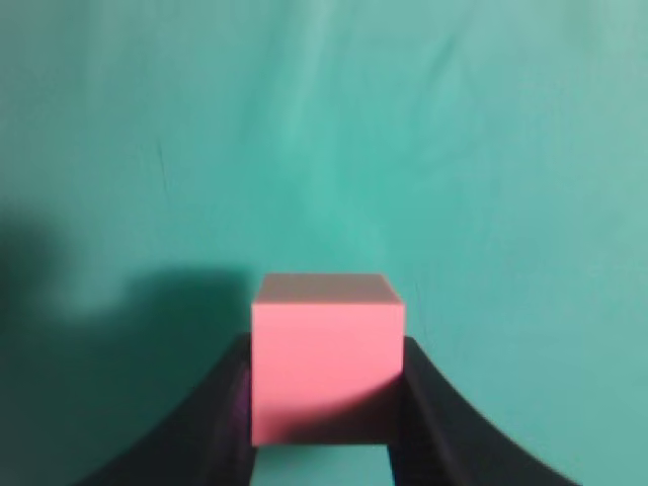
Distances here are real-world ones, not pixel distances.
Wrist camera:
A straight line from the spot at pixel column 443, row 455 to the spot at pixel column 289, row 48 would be 16.2 centimetres long.
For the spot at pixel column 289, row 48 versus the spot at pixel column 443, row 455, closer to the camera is the spot at pixel column 443, row 455.
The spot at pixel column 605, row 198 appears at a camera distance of 17.6 centimetres.
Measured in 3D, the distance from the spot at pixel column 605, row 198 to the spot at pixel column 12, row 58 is 25.2 centimetres.
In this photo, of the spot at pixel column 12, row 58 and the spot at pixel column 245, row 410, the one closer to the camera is the spot at pixel column 245, row 410.
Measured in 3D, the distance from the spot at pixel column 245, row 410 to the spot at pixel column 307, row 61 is 13.8 centimetres.
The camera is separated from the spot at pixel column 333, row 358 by 9.9 centimetres.
